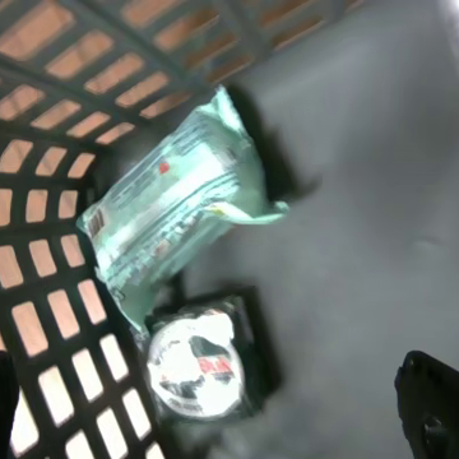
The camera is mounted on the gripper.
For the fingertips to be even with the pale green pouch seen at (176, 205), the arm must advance 115 millimetres.
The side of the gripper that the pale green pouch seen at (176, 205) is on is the left.
